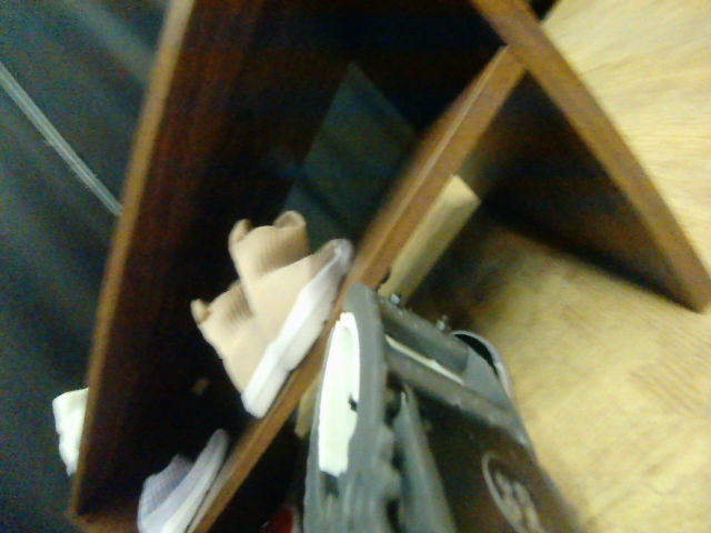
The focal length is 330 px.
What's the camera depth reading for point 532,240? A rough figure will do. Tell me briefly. About 9 inches.
